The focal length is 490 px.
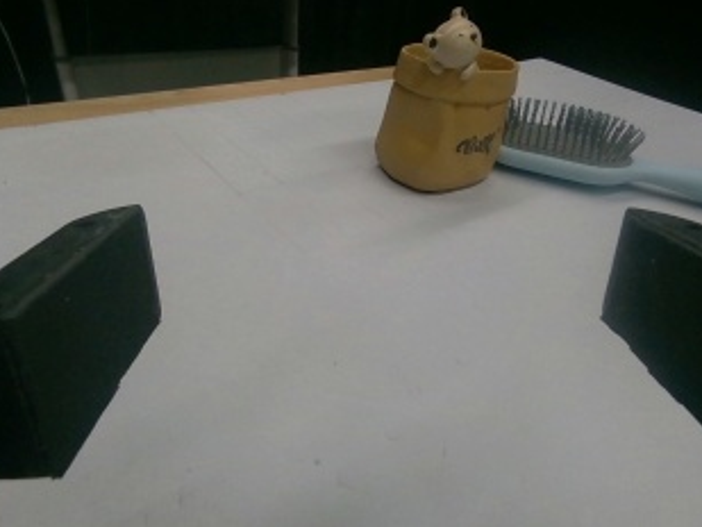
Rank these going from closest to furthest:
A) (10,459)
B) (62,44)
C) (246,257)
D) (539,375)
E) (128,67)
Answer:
(10,459)
(539,375)
(246,257)
(62,44)
(128,67)

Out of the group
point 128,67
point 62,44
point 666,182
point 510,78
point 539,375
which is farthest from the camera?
point 128,67

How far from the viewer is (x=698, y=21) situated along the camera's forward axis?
3.555ft

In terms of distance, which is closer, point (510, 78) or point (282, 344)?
point (282, 344)

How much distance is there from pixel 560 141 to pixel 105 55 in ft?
5.140

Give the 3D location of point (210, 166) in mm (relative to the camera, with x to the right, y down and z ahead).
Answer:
(-91, -63, 320)

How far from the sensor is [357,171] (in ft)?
1.102

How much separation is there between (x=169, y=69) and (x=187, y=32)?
5.15 inches

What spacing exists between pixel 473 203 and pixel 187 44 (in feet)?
5.218

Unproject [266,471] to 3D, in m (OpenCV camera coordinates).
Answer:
(-0.026, 0.065, 0.155)

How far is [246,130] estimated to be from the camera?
37.6 cm

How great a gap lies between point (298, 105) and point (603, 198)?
0.257 meters

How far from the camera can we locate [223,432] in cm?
16.5

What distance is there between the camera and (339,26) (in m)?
2.191

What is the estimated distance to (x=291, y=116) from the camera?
0.409 metres

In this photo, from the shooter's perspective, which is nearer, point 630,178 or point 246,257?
point 246,257

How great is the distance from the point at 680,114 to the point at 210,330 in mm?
550

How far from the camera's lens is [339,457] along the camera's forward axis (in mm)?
161

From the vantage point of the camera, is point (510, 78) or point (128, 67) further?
point (128, 67)

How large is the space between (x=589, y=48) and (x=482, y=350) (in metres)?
1.402

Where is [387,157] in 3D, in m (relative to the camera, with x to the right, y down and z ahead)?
(0.024, -0.069, 0.321)

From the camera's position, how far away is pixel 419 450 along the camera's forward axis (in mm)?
166

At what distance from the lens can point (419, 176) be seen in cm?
30.9
